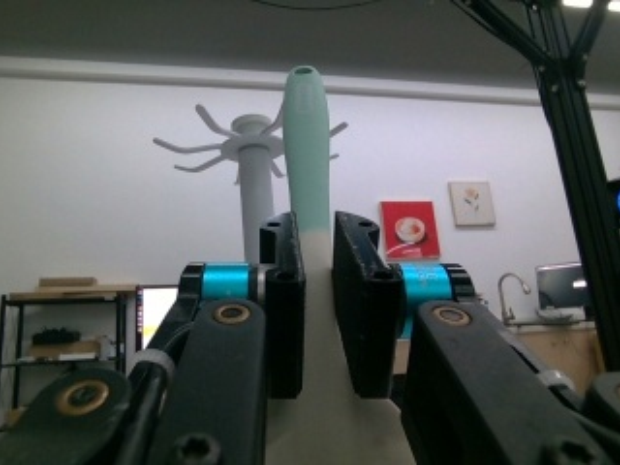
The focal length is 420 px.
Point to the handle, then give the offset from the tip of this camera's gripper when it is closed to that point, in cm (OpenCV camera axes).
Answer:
(307, 146), offset (-0.1, -3.6, 2.5)

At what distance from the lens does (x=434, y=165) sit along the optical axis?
369.9 cm

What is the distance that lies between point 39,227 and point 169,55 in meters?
1.67

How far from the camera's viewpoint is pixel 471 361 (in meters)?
0.06

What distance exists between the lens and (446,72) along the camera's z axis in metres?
3.92

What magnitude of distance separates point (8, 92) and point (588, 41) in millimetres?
3544

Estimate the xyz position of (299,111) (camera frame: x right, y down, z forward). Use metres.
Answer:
(-0.004, -0.043, 0.150)

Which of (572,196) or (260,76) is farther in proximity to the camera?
(260,76)

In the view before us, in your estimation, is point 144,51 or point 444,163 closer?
point 144,51

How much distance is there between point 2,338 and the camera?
2398 millimetres

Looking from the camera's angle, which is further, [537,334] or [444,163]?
[444,163]

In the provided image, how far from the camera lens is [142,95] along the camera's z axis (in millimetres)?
3203

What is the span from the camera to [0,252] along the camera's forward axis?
2738 mm

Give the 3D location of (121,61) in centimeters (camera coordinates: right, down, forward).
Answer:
(-149.3, -135.6, 319.5)

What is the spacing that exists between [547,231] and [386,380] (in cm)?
418.6

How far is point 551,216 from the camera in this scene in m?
3.81

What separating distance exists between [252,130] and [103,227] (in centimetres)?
304.8

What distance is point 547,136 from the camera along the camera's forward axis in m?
4.01
